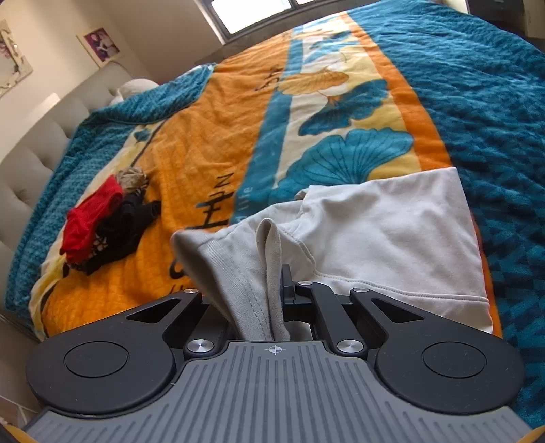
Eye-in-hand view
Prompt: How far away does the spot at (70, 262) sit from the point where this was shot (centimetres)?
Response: 45.6 centimetres

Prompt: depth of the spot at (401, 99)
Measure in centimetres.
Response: 35.9 centimetres

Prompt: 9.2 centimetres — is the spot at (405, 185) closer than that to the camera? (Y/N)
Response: N

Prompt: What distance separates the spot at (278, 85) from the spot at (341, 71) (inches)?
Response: 7.8 inches

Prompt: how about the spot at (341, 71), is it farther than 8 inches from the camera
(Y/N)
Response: Y

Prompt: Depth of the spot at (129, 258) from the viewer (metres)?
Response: 0.430 metres

